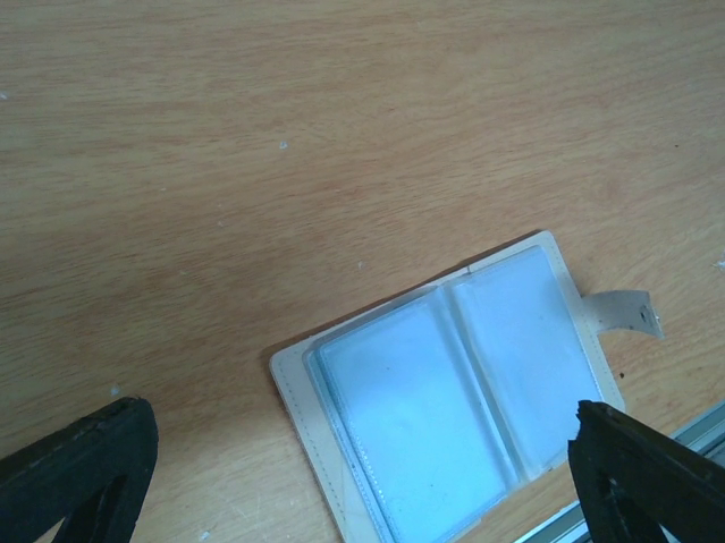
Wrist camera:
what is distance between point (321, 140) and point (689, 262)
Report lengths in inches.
9.4
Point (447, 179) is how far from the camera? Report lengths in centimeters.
21.7
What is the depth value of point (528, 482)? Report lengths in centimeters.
20.0
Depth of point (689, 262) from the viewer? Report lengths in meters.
0.274
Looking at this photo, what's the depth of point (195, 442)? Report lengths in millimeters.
160
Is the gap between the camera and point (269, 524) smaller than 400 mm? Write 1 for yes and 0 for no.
1
